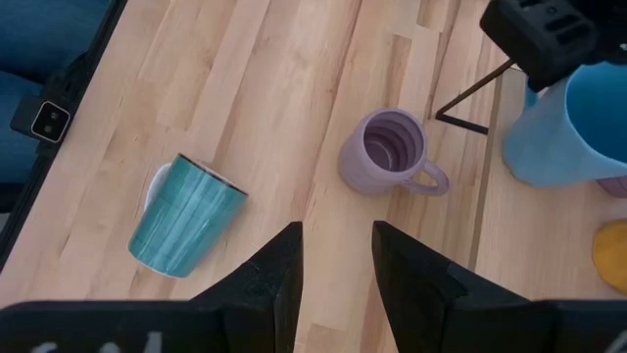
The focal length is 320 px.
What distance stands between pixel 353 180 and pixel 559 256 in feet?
0.75

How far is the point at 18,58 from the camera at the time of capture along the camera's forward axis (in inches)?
18.88

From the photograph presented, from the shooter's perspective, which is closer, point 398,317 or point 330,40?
point 398,317

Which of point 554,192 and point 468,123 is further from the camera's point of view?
point 468,123

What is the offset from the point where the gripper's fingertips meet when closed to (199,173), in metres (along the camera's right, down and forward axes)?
(-0.126, -0.023, 0.224)

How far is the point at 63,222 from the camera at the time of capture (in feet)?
1.31

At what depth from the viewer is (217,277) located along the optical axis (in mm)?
407

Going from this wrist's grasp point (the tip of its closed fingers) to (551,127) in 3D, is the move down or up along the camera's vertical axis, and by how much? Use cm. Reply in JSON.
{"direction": "up", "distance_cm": 5.6}

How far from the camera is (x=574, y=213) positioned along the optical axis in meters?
0.32

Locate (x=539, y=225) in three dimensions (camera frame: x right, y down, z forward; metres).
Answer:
(0.228, 0.047, 0.312)

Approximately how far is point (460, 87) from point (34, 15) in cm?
65.2

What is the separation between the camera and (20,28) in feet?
1.54

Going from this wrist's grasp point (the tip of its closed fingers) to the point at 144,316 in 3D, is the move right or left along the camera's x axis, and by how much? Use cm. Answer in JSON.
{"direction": "left", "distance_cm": 2.9}

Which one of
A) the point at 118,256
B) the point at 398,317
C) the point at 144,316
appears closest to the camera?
the point at 144,316

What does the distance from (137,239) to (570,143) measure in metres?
0.40

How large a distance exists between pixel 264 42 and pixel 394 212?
12.37 inches

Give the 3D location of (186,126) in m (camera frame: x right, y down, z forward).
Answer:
(-0.169, -0.070, 0.438)

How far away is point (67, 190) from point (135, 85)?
0.540 ft

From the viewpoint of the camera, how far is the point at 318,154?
45.2cm

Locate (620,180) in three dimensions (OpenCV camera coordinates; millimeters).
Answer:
(301, 3, 304)

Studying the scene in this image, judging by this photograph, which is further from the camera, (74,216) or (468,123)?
(468,123)

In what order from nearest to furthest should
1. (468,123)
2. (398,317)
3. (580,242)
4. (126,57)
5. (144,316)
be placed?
(144,316), (398,317), (580,242), (126,57), (468,123)

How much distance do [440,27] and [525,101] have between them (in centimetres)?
27.4

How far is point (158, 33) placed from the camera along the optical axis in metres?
0.46

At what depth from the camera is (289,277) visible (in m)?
0.07

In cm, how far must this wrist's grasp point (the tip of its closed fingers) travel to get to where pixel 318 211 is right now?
32.9

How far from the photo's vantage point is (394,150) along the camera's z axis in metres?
0.43
